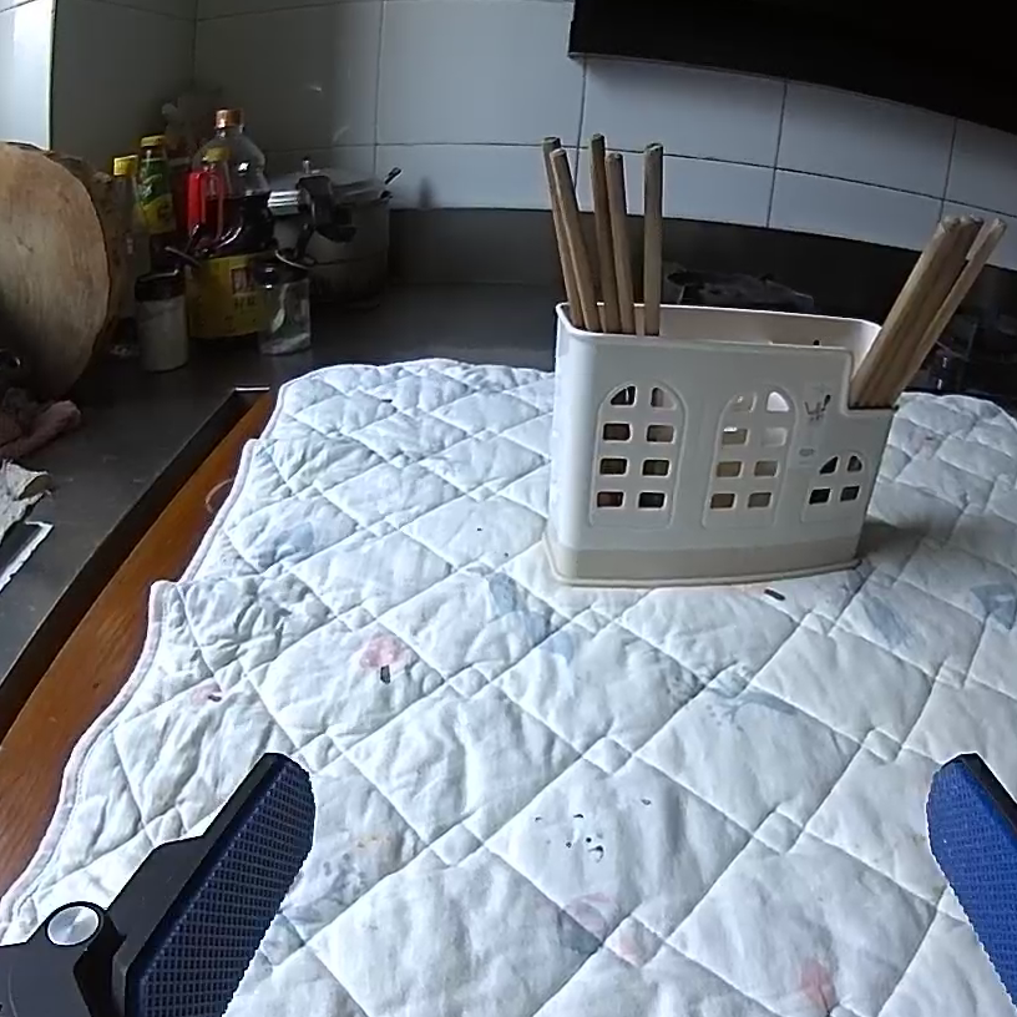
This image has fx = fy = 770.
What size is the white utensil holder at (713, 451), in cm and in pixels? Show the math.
Real size: about 15.6 cm
Edges: (713, 582), (728, 309)
Size in the image = sqrt((728 - 713)^2 + (582 - 309)^2) = 273 px
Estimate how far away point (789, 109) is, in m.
1.10
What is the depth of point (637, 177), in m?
1.15
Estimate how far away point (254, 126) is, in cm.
101.0
